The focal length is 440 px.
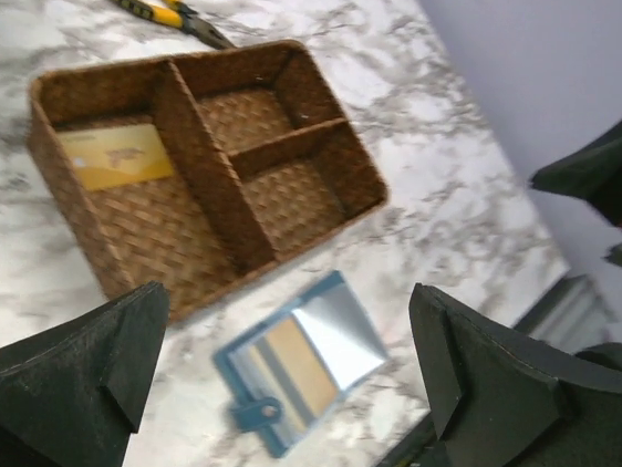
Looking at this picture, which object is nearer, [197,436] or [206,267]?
[197,436]

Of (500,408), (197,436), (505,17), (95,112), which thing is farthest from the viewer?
(505,17)

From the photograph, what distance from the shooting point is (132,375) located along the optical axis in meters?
0.122

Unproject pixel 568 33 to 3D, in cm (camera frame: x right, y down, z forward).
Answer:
(38.1, -29.6, 64.4)

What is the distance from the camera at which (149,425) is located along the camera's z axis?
32.0 centimetres

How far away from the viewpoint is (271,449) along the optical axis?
35.7cm

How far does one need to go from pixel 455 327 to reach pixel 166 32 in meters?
0.454

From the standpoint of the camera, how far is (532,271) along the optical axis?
0.660 m

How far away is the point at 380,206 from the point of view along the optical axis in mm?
420

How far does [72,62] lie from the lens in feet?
1.269

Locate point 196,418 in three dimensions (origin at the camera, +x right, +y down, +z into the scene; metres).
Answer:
(-0.091, 0.147, 0.338)

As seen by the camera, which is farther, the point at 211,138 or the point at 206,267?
the point at 206,267

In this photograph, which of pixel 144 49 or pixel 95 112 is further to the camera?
pixel 144 49

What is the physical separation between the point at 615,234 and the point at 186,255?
0.664 meters

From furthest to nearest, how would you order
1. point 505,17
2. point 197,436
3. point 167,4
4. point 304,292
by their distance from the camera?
1. point 505,17
2. point 167,4
3. point 304,292
4. point 197,436

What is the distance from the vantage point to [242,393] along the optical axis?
14.07 inches

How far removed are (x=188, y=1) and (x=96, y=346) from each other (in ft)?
1.590

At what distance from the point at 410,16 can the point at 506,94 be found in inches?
8.22

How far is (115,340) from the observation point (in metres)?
0.113

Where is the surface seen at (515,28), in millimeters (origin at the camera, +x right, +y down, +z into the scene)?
(325, -327, 692)

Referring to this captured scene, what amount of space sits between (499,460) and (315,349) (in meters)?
0.323

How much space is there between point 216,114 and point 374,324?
0.277 meters

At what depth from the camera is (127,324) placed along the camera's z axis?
0.120 meters
